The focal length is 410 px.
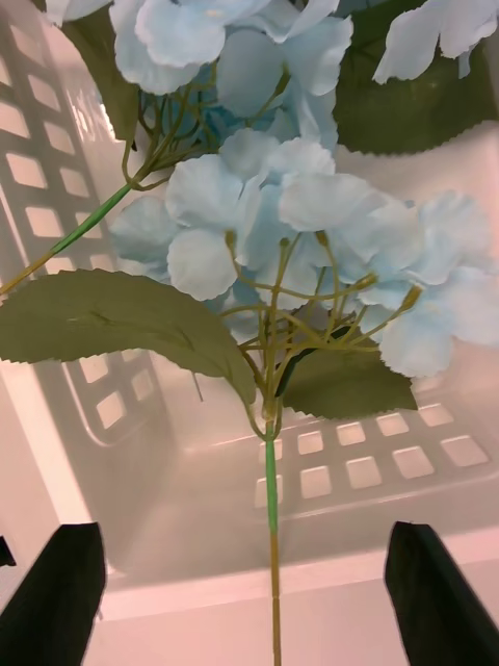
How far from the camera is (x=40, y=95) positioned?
0.223 m

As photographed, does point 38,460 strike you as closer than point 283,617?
Yes

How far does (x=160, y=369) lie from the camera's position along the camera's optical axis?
274 millimetres

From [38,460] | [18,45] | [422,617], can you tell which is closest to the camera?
[422,617]

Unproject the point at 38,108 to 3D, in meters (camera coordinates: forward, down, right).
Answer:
(0.218, -0.122, -0.113)

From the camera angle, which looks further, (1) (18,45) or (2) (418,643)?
(1) (18,45)

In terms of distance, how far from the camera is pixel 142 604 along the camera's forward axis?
0.593 ft

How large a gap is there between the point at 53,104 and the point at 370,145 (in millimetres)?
185

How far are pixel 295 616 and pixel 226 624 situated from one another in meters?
0.056

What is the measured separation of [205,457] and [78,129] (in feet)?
0.737

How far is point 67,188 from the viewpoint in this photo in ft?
0.744

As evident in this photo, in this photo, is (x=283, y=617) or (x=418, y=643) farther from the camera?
(x=283, y=617)

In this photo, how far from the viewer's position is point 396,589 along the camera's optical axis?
0.106 meters

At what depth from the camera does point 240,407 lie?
275mm

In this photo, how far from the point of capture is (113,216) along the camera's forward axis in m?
0.260

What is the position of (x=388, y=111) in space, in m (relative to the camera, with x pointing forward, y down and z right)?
(0.223, -0.122, 0.078)

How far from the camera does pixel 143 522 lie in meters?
0.216

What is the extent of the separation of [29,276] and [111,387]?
7.3 centimetres

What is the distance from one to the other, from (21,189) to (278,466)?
0.652 ft

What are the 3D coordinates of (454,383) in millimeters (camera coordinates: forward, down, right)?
(252, 31, 129)

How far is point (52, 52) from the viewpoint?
24.4cm

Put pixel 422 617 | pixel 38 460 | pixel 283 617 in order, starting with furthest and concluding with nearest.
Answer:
pixel 283 617, pixel 38 460, pixel 422 617
